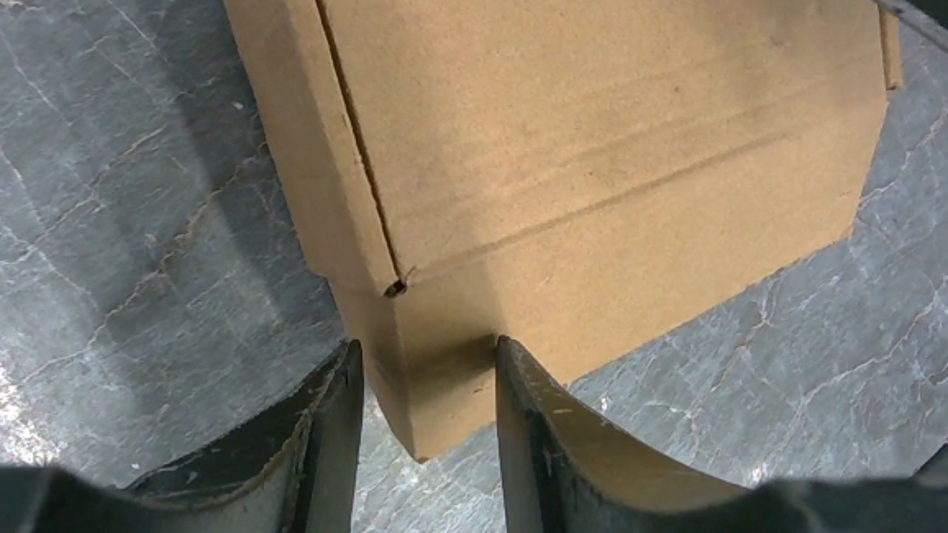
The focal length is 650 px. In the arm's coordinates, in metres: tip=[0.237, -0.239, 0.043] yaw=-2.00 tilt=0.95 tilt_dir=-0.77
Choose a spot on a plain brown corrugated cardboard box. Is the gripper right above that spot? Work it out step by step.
Plain brown corrugated cardboard box: at (566, 109)
Where the gripper would land: (426, 359)
Gap right in the picture ~ 0.021 m
Gap up in the picture ~ 0.055 m
Picture right, in the arm's axes = (cos(yaw), sin(yaw)) = (cos(-2.00), sin(-2.00)) = (-0.416, -0.909)
Picture up, in the arm's axes = (-sin(yaw), cos(yaw)) = (0.909, -0.416)
Move = gap right * picture right + gap up * picture up = 0.021 * (-0.416, -0.909) + 0.055 * (0.909, -0.416) = (0.041, -0.042) m
Goal = tip + move = (0.237, -0.239) + (0.041, -0.042) = (0.278, -0.281) m
Length of the move = sqrt(0.041**2 + (-0.042)**2) = 0.059 m
Lined up (within 0.02 m)? 0.059 >= 0.02, so no
